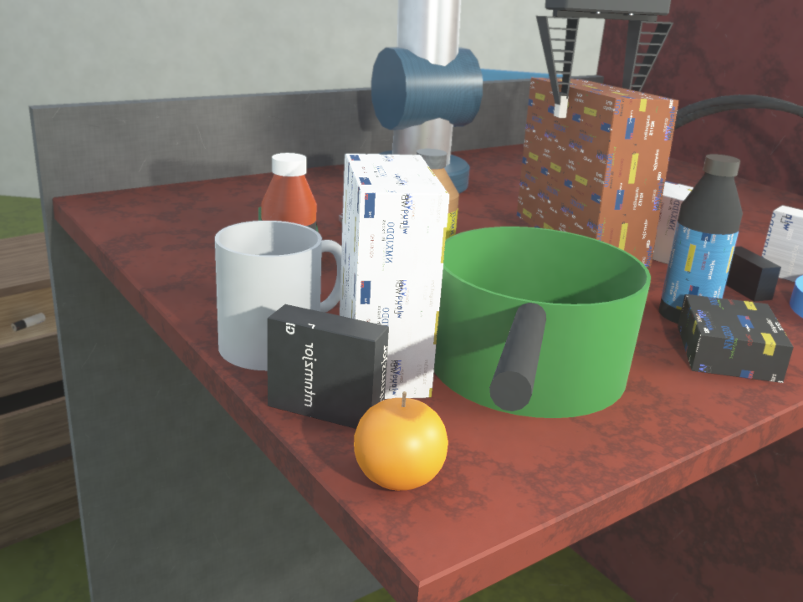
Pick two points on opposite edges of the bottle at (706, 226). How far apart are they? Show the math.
True size ≈ 13.1 cm
Opposite edges: (691, 294), (724, 155)
Size in the image = sqrt((724 - 691)^2 + (294 - 155)^2) = 143 px
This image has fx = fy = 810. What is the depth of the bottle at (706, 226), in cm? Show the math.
Distance = focal length * true size / size in the image = 810 * 13.1 / 143 = 74.2 cm
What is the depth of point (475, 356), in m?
0.612
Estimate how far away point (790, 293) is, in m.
0.877
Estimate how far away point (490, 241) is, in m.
0.721
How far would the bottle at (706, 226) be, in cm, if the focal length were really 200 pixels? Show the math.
Distance = focal length * true size / size in the image = 200 * 13.1 / 143 = 18.3 cm
